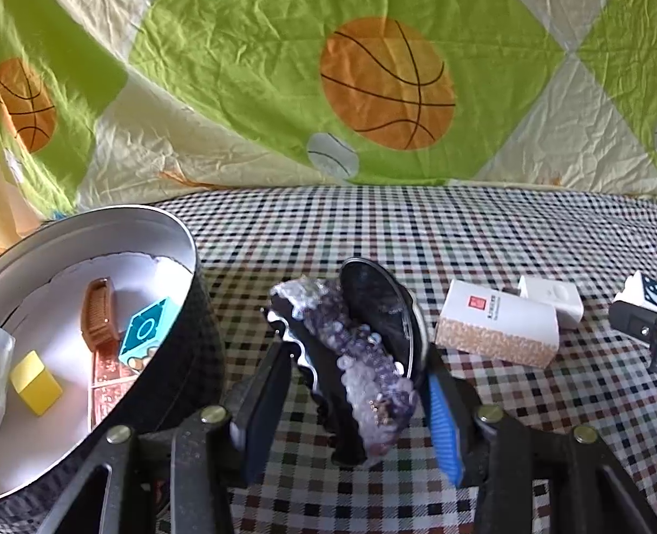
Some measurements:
Q: Is pixel (215,79) located more distant from the camera compared to pixel (115,198)? Reply YES or NO.
A: NO.
Q: How far apart are pixel (115,198) and pixel (215,245) in real space, point to point? Round it.
A: 9 inches.
Q: Let me know how far beyond pixel (215,245) pixel (183,169) sits along the viewing direction. Round it.
A: 3 inches.
